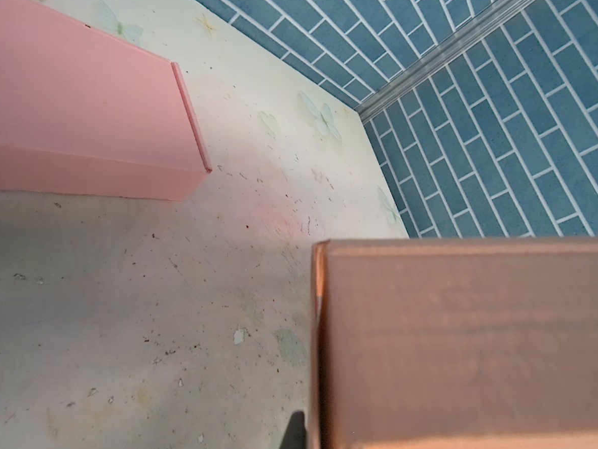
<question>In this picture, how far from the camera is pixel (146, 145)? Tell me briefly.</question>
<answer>From the lens, pixel (146, 145) is about 0.242 meters away.</answer>
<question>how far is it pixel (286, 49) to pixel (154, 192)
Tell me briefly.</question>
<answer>Going straight from pixel (286, 49) to pixel (154, 192) covers 0.463 meters.</answer>
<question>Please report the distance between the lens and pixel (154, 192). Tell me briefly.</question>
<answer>The distance from the camera to pixel (154, 192) is 0.272 meters.</answer>
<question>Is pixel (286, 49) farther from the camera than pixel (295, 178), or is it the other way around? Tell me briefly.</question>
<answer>Between pixel (286, 49) and pixel (295, 178), the one lying at greater depth is pixel (286, 49).</answer>
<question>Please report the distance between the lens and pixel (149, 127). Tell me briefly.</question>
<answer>Relative to the camera, pixel (149, 127) sits at a depth of 0.251 meters.</answer>
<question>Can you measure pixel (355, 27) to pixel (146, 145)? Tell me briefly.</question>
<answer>The estimated distance from pixel (146, 145) to pixel (355, 27) is 0.538 meters.</answer>
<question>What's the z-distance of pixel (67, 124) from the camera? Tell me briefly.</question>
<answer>Looking through the camera, pixel (67, 124) is about 0.205 meters away.</answer>
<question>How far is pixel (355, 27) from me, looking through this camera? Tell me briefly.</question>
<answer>From where the picture was taken, pixel (355, 27) is about 0.640 meters away.</answer>
